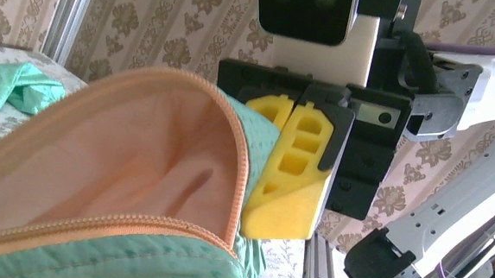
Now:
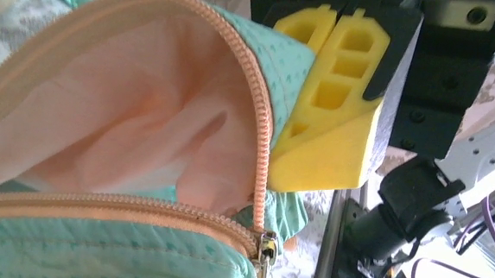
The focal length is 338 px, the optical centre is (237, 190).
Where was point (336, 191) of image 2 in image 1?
[305, 270]
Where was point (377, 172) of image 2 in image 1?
[338, 249]
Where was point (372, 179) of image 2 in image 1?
[336, 256]
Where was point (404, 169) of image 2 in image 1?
[363, 245]
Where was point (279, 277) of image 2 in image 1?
out of view
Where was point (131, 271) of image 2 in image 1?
moved
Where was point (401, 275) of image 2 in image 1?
out of view
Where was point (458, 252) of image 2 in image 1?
out of view
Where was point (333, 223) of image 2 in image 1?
out of view
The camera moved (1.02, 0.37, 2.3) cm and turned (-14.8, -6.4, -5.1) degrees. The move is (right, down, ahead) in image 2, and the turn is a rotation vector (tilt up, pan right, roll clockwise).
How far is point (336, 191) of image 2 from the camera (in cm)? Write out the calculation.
Match in image 1: (305, 270)
Lens distortion: small
Without the rotation = (305, 270) rotated by (14.8, 6.4, 5.1) degrees = (339, 190)
Shift in x = 339 − 336 = 3 px, too small to triangulate
Depth ≈ 54.9 cm
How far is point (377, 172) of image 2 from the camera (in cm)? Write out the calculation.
Match in image 1: (338, 249)
Lens distortion: small
Without the rotation = (338, 249) rotated by (14.8, 6.4, 5.1) degrees = (377, 172)
Shift in x = 377 − 377 = 0 px, too small to triangulate
Depth ≈ 72.5 cm
